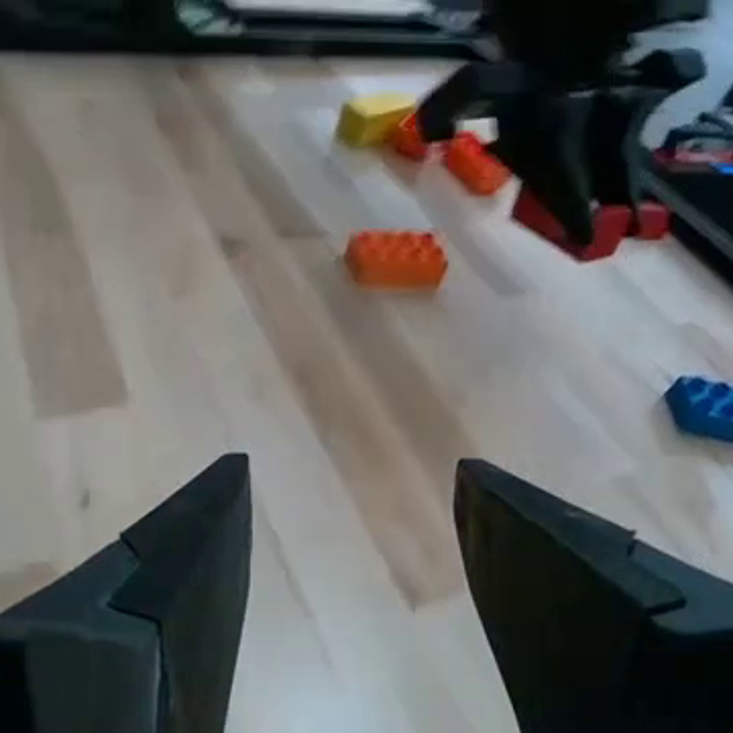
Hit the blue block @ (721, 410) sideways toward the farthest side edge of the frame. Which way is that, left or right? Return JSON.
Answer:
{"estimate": "left"}
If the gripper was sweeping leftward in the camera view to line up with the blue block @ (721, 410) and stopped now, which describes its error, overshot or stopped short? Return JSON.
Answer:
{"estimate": "overshot"}
